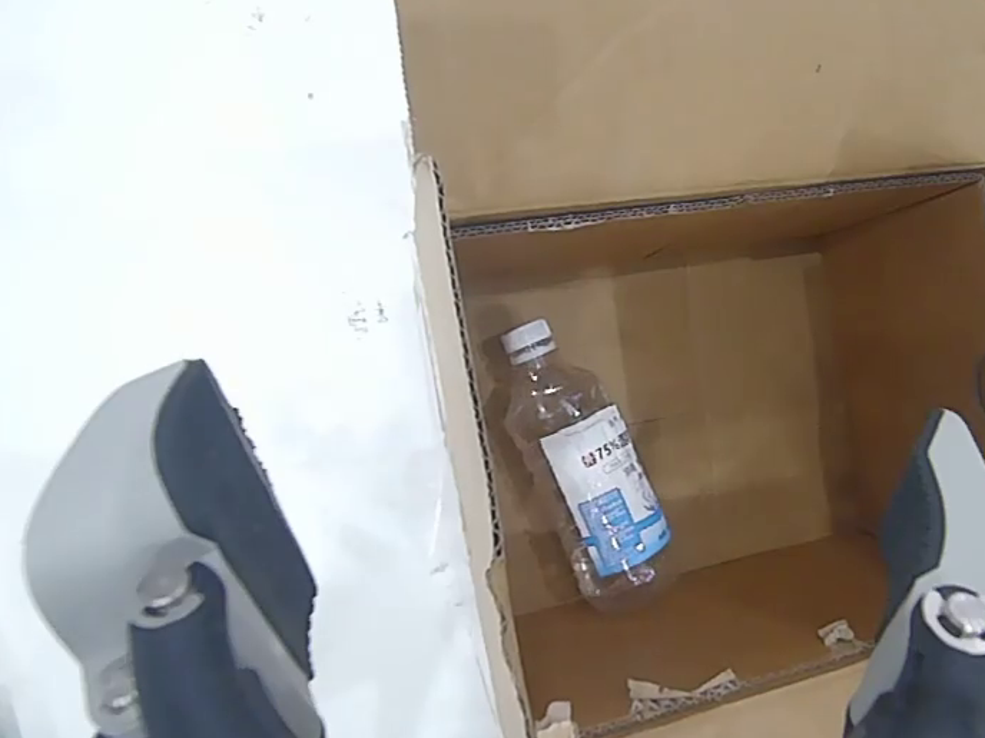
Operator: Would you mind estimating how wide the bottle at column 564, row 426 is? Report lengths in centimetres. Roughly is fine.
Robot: 6 centimetres.
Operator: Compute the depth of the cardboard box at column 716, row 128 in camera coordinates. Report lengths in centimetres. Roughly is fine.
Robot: 29 centimetres.
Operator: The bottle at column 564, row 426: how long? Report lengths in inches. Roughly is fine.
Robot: 7 inches.
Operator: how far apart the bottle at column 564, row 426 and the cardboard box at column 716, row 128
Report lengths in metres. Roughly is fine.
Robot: 0.18 metres.
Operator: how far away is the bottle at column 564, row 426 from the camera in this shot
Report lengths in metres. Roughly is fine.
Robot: 0.39 metres.
